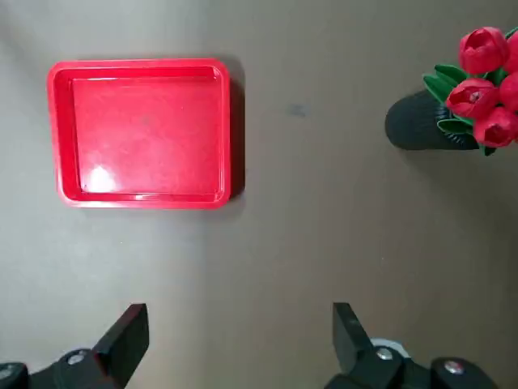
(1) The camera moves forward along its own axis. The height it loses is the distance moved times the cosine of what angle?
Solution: Approximately 9°.
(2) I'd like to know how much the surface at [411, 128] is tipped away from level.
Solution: Approximately 89°.
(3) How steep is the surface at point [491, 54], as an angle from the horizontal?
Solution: Approximately 31°.
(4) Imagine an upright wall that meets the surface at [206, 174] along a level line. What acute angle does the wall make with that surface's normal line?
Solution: Approximately 0°.
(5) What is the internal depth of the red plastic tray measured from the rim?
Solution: Approximately 3.0 cm.
